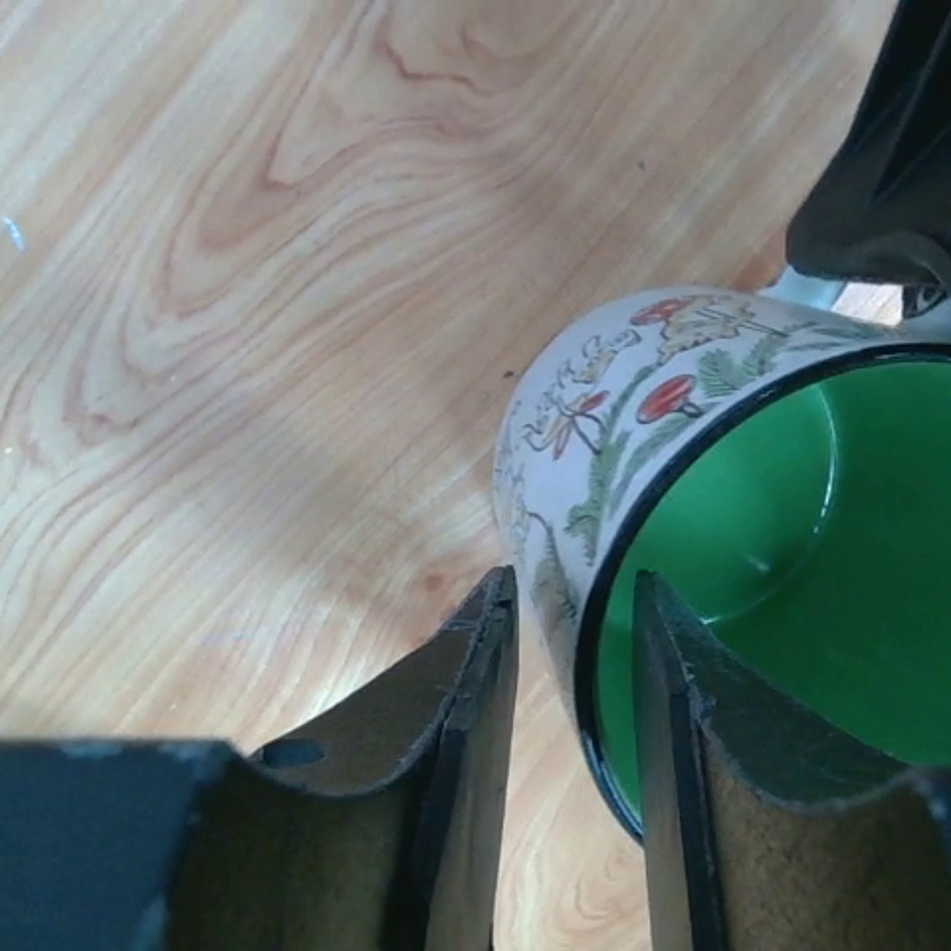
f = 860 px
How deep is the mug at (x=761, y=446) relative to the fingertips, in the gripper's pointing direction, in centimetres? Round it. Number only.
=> 7
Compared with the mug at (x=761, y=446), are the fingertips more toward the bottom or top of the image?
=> bottom
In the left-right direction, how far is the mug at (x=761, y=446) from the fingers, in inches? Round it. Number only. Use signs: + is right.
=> +2
